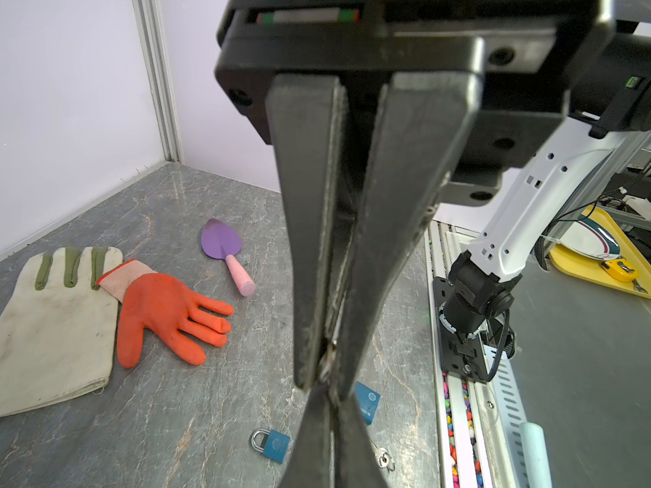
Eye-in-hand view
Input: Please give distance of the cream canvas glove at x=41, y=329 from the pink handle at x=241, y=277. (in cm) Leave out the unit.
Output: 26
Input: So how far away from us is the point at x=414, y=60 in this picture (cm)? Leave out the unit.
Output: 6
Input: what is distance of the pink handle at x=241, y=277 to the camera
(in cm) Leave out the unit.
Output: 45
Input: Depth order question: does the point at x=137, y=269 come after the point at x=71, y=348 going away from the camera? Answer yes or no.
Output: yes
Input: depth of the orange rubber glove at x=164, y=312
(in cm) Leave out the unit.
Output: 40
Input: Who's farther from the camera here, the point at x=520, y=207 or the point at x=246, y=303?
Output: point at x=246, y=303
